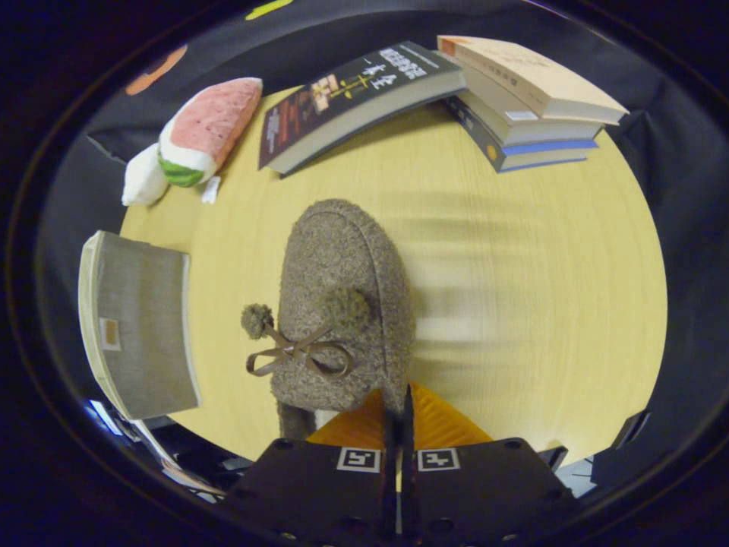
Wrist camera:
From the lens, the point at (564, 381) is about 6.4 inches away.
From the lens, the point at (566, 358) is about 6.7 inches away.
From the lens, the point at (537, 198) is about 8.3 inches away.
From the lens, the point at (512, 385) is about 7.0 inches away.
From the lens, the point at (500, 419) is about 6.8 inches away.
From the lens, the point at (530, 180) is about 8.6 inches away.
